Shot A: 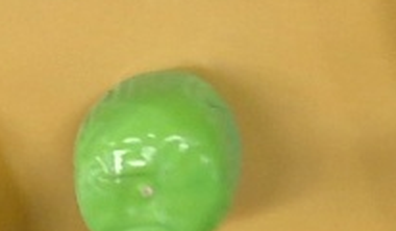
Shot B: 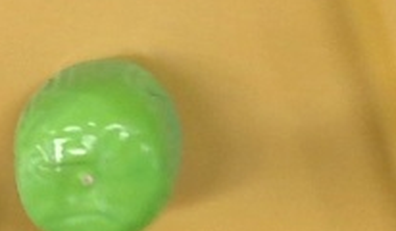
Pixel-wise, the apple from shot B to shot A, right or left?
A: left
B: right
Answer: B
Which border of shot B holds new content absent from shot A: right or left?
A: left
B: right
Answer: B
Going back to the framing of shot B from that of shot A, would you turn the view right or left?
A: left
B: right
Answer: B
